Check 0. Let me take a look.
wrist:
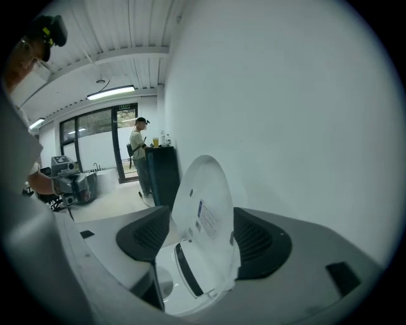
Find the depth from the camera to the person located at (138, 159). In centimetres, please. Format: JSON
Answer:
{"estimate_cm": 170.7}
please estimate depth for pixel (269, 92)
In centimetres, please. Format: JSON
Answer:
{"estimate_cm": 14.4}
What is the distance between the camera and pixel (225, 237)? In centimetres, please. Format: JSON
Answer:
{"estimate_cm": 23.0}
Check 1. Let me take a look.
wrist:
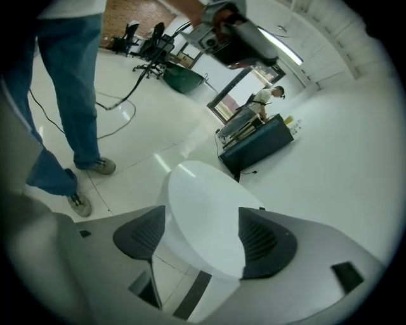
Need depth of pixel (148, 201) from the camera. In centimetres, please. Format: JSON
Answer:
{"estimate_cm": 54.5}
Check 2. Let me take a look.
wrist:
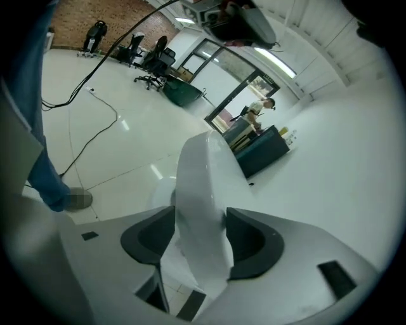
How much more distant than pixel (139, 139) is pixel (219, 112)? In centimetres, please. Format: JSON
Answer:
{"estimate_cm": 227.1}
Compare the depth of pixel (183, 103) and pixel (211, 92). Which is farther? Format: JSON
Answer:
{"estimate": "pixel (211, 92)"}
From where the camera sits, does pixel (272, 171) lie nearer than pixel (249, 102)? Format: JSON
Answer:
{"estimate": true}
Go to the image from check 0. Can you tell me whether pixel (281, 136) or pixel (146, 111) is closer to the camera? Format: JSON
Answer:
{"estimate": "pixel (281, 136)"}
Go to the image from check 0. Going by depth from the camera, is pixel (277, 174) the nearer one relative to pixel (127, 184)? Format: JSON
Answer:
{"estimate": true}
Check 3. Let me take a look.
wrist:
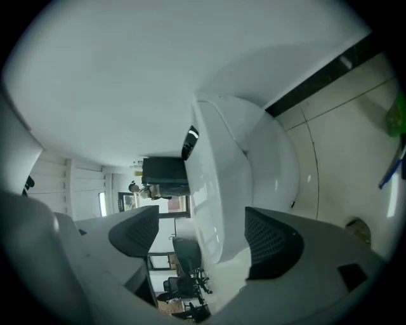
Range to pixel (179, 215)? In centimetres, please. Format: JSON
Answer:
{"estimate_cm": 317.7}
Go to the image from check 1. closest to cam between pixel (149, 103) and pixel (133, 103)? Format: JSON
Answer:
{"estimate": "pixel (133, 103)"}
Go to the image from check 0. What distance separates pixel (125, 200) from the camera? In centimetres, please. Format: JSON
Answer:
{"estimate_cm": 176.5}
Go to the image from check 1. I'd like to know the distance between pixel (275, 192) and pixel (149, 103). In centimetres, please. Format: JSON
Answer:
{"estimate_cm": 181.6}
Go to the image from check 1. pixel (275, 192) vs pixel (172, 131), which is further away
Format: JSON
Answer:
{"estimate": "pixel (172, 131)"}
